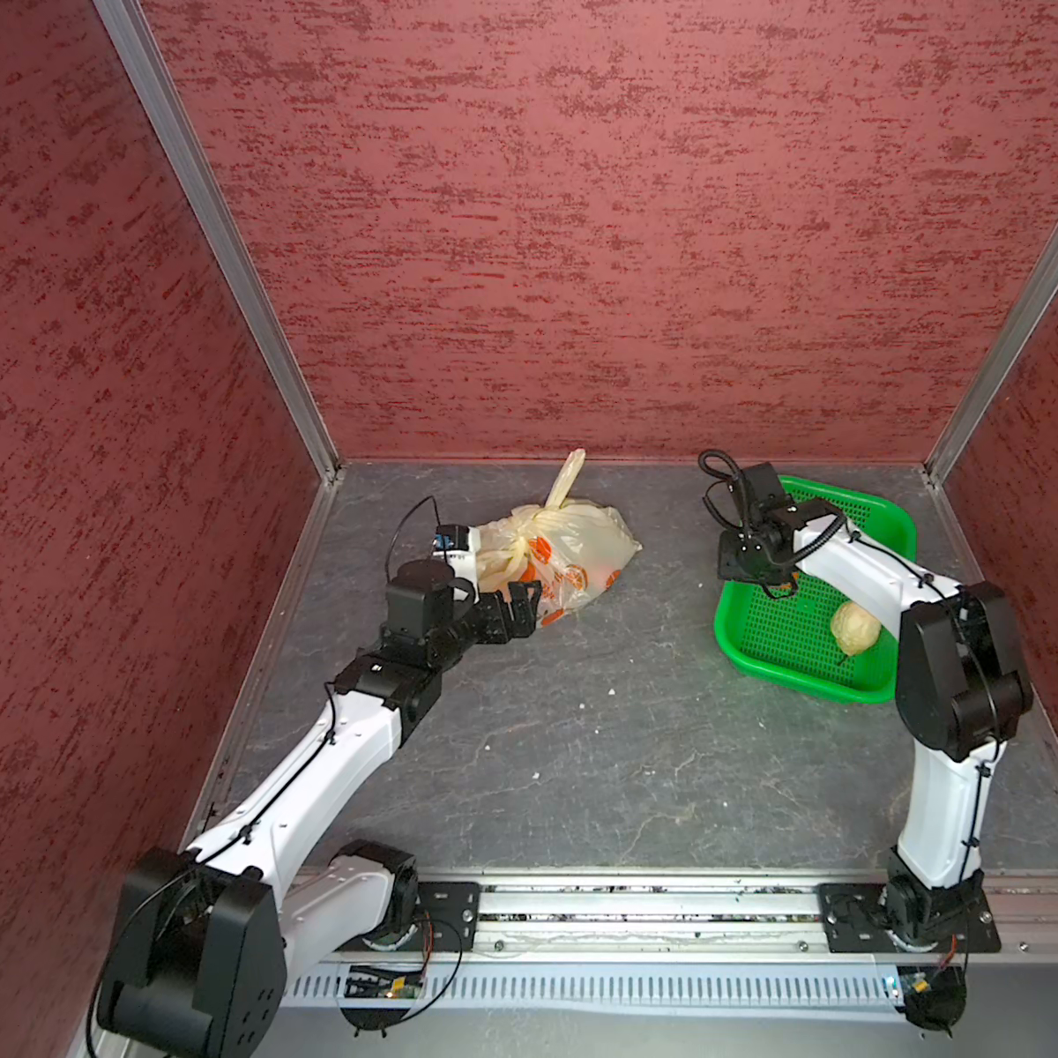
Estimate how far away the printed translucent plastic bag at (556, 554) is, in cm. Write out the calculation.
Real size: about 18.2 cm
Edges: (519, 509), (593, 599)
Apparent size = sqrt((593 - 519)^2 + (599 - 509)^2) = 117 px
Focal length: about 640 px
Depth = focal length * real size / apparent size = 640 * 18.2 / 117 = 99.6 cm
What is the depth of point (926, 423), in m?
1.211
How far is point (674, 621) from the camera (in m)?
1.024
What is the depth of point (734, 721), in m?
0.915
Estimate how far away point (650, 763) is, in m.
0.877
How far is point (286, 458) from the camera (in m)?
1.135
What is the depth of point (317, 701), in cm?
92.9
